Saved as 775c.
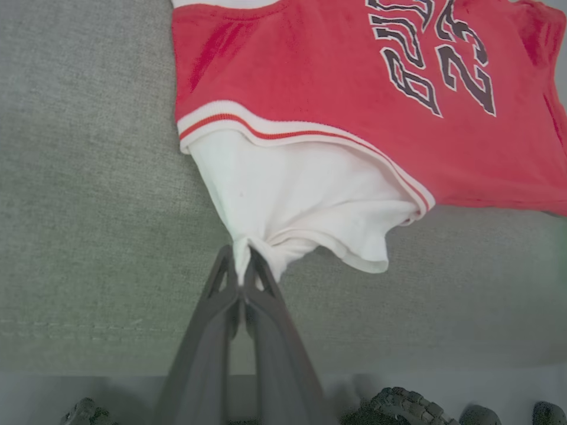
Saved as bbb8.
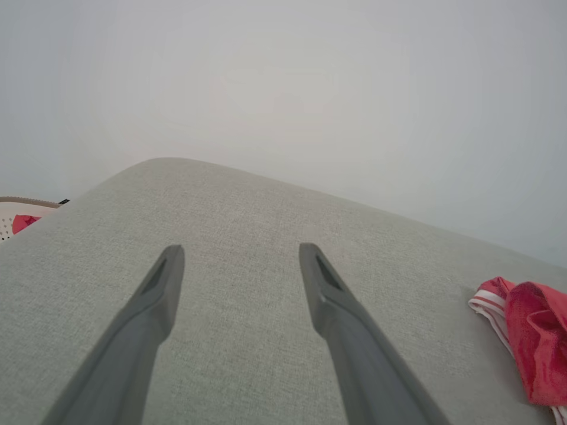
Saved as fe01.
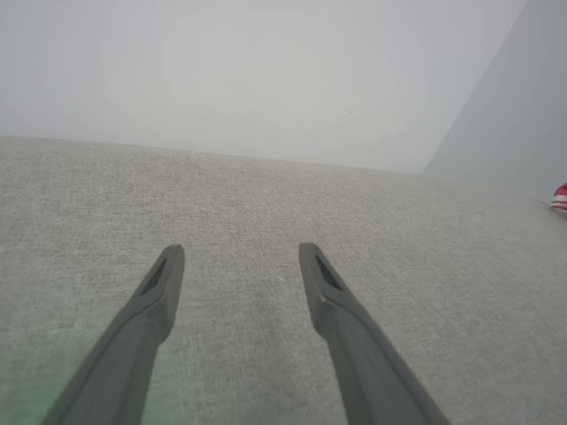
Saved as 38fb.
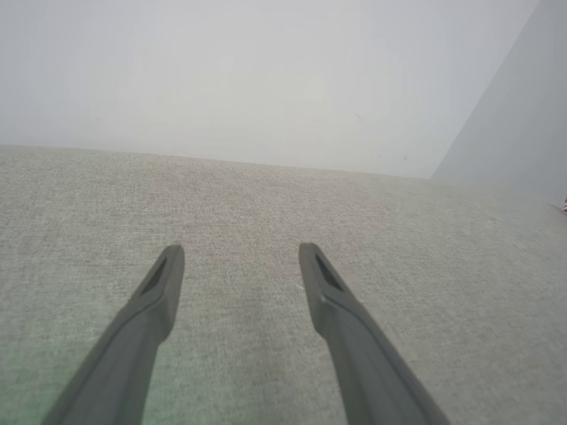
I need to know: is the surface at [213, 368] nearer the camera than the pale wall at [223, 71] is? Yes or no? Yes
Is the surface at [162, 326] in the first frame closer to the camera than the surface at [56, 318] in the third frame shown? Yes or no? No
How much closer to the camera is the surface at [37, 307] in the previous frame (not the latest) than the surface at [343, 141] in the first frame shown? 57 millimeters
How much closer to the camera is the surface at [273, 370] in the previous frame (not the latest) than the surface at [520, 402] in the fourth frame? 20 millimeters
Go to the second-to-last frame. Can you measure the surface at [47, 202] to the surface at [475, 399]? Around 232 millimeters
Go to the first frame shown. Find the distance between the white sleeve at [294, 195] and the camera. Around 143 millimeters
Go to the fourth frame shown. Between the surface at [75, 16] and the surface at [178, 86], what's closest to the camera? The surface at [75, 16]
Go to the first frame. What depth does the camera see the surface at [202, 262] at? Around 145 millimeters
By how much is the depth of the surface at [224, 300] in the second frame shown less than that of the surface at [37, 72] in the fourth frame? 58 millimeters
